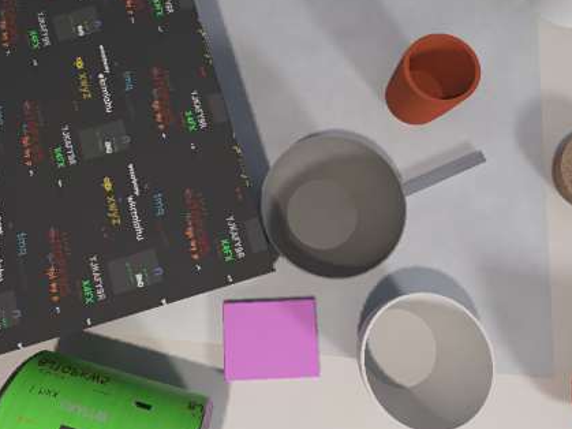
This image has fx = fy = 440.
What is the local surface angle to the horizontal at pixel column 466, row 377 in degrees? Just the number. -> 78
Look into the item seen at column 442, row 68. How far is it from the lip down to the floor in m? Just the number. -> 0.043
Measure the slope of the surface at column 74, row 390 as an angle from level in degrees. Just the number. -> 53
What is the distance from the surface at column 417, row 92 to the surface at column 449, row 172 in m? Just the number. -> 0.070
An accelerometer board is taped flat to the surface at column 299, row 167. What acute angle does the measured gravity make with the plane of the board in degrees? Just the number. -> 32
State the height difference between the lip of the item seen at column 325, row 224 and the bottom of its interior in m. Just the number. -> 0.042
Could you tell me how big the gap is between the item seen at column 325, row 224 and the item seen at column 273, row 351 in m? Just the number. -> 0.024
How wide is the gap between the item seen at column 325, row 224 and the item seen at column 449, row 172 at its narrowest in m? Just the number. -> 0.020
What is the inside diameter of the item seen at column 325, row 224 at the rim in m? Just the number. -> 0.086
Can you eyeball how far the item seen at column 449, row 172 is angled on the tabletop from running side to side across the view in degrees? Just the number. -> 24
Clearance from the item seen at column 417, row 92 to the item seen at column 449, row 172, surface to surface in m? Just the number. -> 0.033
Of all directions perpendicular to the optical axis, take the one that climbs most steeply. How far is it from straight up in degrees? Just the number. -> 81
